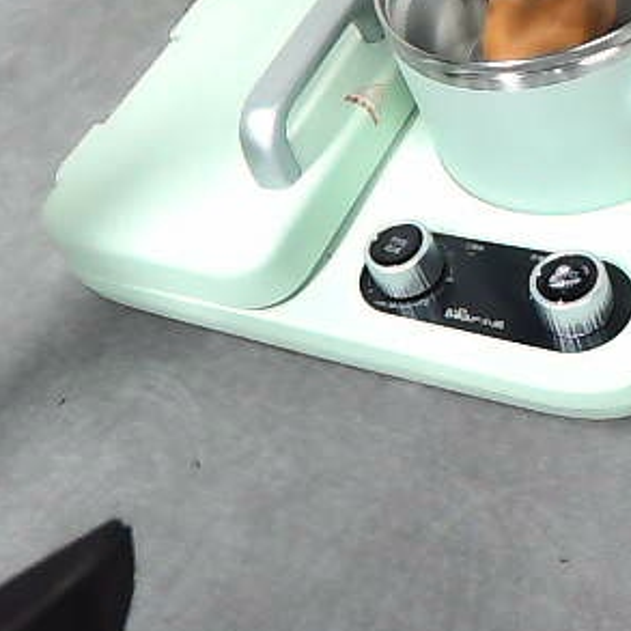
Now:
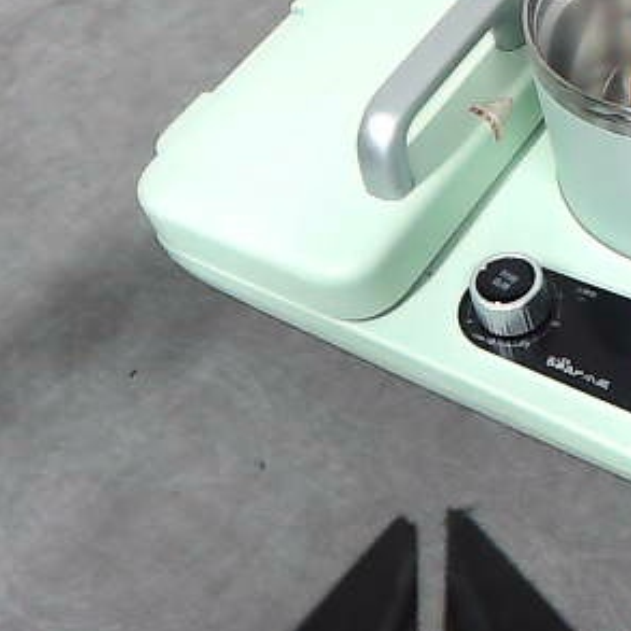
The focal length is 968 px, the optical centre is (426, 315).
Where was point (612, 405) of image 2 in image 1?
[509, 342]
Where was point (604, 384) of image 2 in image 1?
[499, 325]
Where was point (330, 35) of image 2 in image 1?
[209, 53]
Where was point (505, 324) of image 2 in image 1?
[402, 286]
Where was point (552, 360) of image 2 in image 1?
[450, 312]
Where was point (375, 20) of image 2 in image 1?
[250, 33]
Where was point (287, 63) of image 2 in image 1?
[171, 84]
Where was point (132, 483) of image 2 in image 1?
[74, 503]
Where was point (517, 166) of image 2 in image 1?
[399, 146]
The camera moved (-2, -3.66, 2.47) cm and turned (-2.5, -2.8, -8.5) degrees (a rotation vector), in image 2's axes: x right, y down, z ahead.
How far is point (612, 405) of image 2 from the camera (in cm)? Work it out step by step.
Same point in image 1: (509, 342)
Lens distortion: small
Without the rotation = (509, 342) rotated by (2.5, 2.8, 8.5) degrees = (555, 315)
Parallax in y = 315 − 405 = -90 px
Pixels from centre = 315 − 315 = 0 px
Depth = (focal length × move down − pixels from centre × move ahead) ÷ parallax = (968 × (-3.66) − 0 × 2.47) ÷ (-90) = (-3542.88 − 0) ÷ (-90) = -3542.88 ÷ (-90) = 39.4 cm
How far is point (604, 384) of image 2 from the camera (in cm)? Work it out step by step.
Same point in image 1: (499, 325)
Lens distortion: small
Without the rotation = (499, 325) rotated by (2.5, 2.8, 8.5) degrees = (547, 297)
Parallax in y = 297 − 384 = -87 px
Pixels from centre = 297 − 315 = -18 px
Depth = (focal length × move down − pixels from centre × move ahead) ÷ parallax = (968 × (-3.66) − (-18) × 2.47) ÷ (-87) = (-3542.88 − (-44.46)) ÷ (-87) = -3498.42 ÷ (-87) = 40.2 cm
